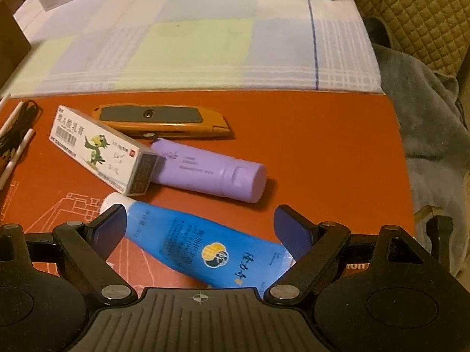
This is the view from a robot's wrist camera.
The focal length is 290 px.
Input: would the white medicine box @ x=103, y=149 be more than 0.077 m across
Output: no
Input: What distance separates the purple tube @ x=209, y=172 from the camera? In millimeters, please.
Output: 207 mm
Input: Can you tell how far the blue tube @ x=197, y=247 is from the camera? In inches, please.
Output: 7.5 in
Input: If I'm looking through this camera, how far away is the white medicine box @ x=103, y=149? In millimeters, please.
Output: 230 mm
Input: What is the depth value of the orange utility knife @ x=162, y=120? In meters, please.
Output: 0.259 m
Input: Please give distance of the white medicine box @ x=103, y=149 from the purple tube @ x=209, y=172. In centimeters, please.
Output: 9.1 cm
